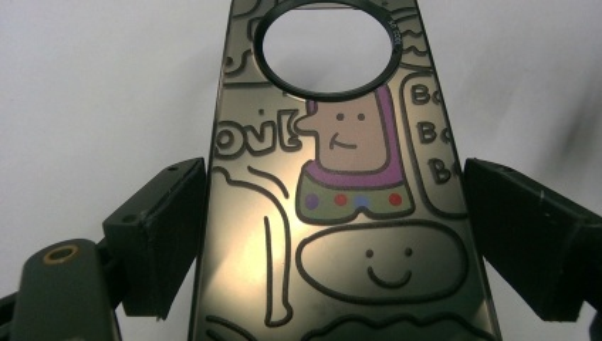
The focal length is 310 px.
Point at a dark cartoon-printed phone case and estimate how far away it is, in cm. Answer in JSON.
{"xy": [340, 259], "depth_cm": 7.5}
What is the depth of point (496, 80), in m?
0.188
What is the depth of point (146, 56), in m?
0.174
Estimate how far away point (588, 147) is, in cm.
16.9
